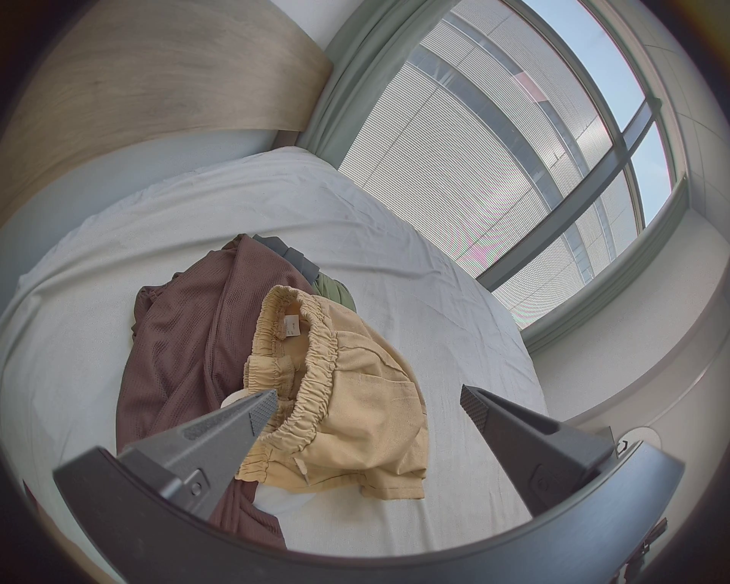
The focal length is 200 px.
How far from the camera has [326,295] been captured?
326mm

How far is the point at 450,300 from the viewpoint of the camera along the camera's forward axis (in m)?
0.75

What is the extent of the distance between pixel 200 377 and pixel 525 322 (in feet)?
7.18

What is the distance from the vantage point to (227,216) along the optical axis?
0.34m

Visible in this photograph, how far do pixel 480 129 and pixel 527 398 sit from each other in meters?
1.43

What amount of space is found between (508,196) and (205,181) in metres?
1.54

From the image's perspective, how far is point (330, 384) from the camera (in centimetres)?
14.4

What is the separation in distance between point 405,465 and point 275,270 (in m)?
0.30

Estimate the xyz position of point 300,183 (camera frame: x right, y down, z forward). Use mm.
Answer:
(-221, -380, 621)

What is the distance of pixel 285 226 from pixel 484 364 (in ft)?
2.49

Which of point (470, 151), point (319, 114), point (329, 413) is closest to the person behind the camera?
point (329, 413)

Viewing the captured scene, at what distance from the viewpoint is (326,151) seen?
0.91m

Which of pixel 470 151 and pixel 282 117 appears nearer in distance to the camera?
pixel 282 117

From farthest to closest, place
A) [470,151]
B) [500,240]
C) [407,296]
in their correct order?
[500,240] > [470,151] > [407,296]

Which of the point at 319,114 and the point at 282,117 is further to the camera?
the point at 319,114

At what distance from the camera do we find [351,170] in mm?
1060

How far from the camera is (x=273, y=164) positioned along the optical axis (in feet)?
1.96

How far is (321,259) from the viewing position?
17.39 inches

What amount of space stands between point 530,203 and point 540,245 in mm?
298

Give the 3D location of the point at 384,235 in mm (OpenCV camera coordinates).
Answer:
(79, -222, 750)

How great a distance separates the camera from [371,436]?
0.486ft

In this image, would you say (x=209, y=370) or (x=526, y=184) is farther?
(x=526, y=184)

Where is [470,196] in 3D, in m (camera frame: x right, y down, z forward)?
(0.673, -0.604, 1.084)
